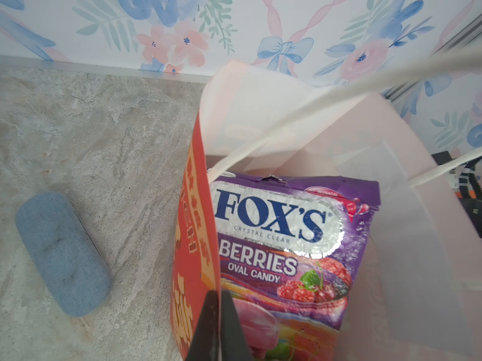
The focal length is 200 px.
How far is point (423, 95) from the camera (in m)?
0.662
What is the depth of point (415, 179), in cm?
14.2
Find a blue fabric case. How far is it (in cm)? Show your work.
Position in the image: (70, 263)
Opposite edges: (30, 198), (95, 307)
Apparent size = √((95 − 30)² + (307 − 198)²) = 127 px
Physical size ≈ 15.7 cm
Depth = focal length × physical size ÷ apparent size = 200 × 15.7 ÷ 127 = 24.7 cm
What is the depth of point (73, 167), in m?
0.322
